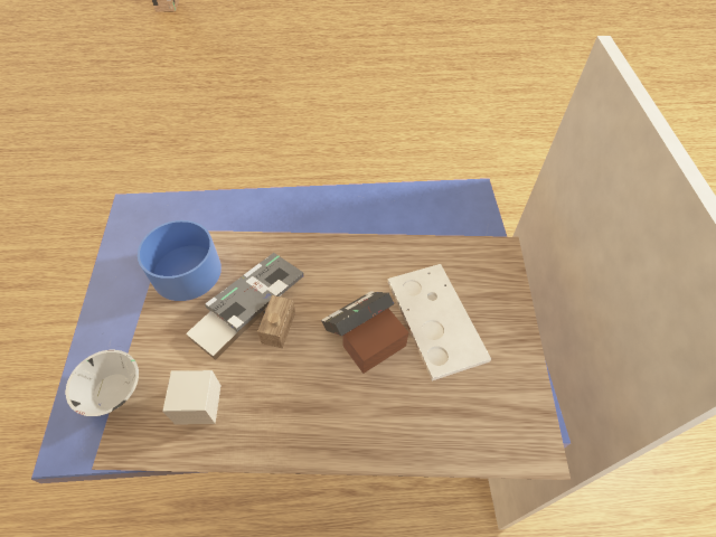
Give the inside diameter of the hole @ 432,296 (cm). Around 1.7 cm.
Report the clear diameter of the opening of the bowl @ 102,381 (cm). Around 8.9 cm.
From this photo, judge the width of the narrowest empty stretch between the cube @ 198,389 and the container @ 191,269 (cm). Around 14.7 cm.
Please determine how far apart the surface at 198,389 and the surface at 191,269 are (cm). Around 24.8 cm.
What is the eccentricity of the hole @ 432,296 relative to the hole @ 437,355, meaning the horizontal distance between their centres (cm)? Around 10.5 cm.
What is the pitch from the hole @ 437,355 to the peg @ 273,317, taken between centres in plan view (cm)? Around 24.8 cm.
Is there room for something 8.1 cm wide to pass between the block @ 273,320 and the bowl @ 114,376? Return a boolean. True
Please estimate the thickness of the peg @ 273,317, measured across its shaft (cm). Around 1.7 cm.
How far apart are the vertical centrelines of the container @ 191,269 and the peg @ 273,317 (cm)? Around 20.3 cm.
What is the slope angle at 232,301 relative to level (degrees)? Around 9 deg.
